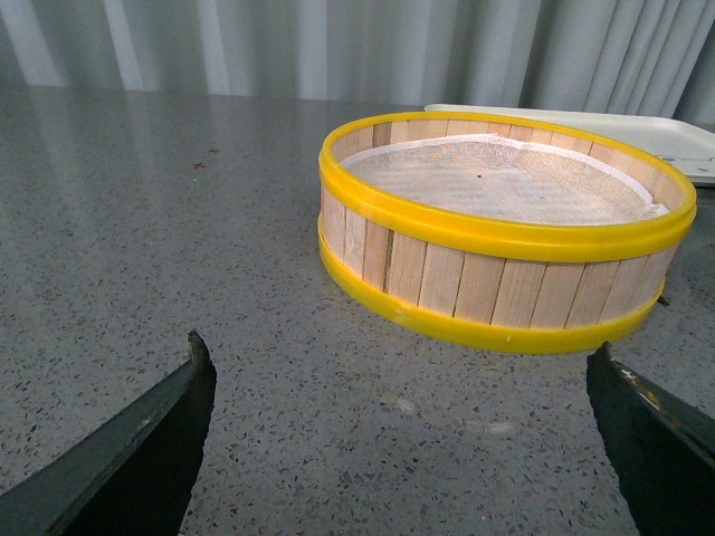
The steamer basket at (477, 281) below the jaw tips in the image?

no

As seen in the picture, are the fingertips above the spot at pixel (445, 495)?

yes

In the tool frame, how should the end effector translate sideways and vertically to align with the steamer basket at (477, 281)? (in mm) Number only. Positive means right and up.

46, -34

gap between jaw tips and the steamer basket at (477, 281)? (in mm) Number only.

111

